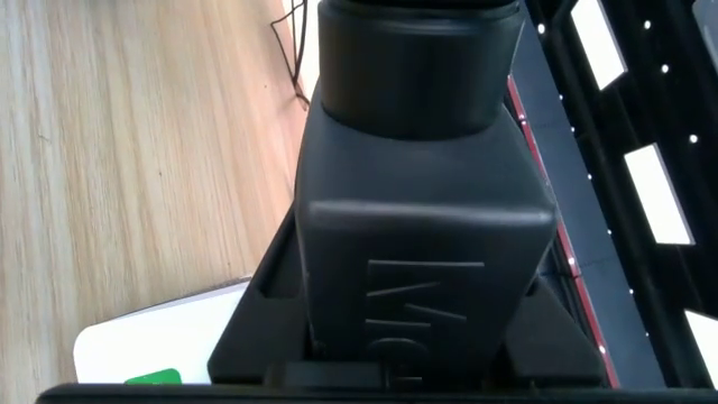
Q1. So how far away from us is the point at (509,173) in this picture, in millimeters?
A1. 57 millimeters.

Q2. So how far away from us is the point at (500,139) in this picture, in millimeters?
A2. 63 millimeters.

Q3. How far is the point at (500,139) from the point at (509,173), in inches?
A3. Somewhere around 0.3 inches.

